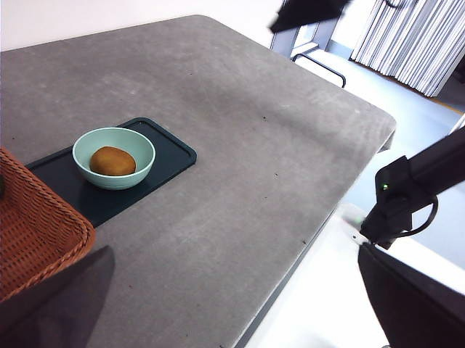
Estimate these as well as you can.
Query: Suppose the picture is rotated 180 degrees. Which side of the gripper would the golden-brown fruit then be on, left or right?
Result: right
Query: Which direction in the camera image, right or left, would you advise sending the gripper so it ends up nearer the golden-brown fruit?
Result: left
